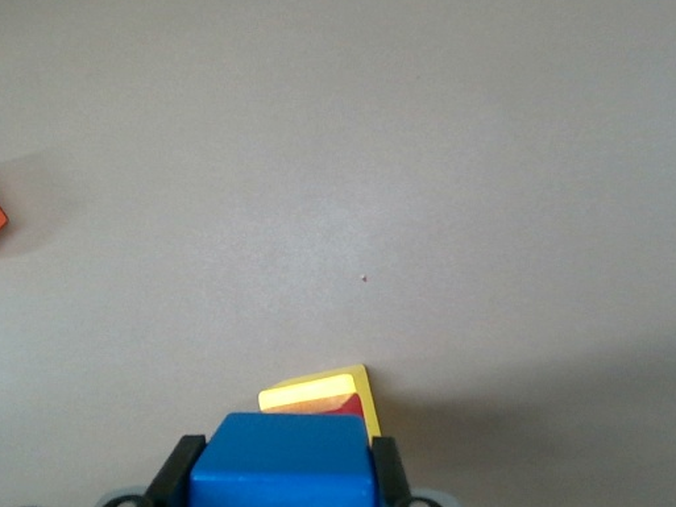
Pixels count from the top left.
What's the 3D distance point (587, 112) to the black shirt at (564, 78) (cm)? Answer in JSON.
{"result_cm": null}

Say the depth of point (170, 441). I need it in cm. Answer in JSON.
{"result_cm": 30.6}

Is there a blue block in this image? Answer in JSON.
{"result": true}

Does point (667, 248) fall at a range of less than 60 cm from the camera? Answer in JSON.
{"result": true}

